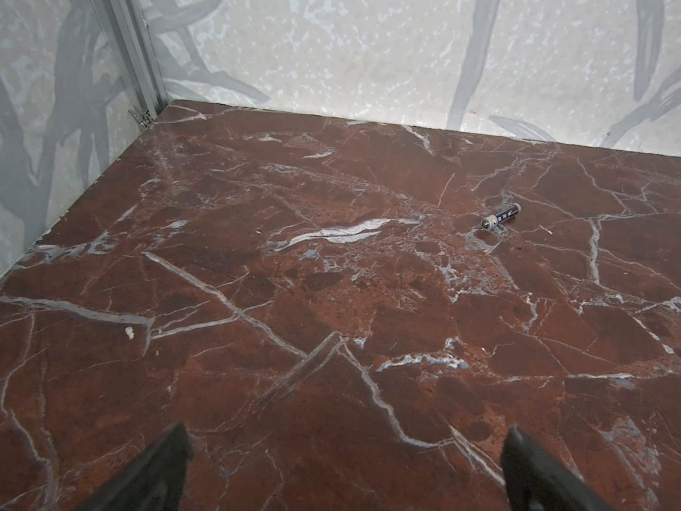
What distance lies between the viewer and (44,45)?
0.967 ft

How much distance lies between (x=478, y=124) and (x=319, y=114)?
8.21 inches

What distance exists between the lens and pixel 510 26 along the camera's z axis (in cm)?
35.2

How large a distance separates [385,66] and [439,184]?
0.550 feet

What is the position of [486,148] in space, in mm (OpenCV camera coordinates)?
(165, -112, 364)

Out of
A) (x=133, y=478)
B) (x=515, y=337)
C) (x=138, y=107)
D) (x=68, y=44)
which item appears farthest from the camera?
(x=138, y=107)

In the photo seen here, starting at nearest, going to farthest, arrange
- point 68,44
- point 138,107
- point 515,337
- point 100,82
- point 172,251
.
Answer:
point 515,337
point 172,251
point 68,44
point 100,82
point 138,107

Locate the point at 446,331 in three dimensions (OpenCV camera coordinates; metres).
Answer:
(0.069, 0.046, 0.206)

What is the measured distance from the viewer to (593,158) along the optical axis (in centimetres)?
36.7

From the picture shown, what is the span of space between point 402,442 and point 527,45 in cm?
40.8

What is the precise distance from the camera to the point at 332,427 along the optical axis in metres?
0.164

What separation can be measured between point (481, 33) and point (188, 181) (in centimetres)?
34.2

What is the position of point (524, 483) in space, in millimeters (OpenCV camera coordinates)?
(48, 55, 81)

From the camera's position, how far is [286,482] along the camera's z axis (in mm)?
147

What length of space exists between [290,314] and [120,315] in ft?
0.340

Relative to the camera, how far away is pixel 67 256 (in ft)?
0.740

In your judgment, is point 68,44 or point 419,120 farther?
point 419,120

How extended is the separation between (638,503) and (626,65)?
1.383ft

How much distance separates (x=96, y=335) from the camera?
189 mm

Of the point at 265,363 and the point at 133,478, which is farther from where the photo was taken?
the point at 265,363

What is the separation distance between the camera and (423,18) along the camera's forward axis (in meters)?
0.354

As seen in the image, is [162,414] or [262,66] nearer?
[162,414]

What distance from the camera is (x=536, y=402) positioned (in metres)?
0.179
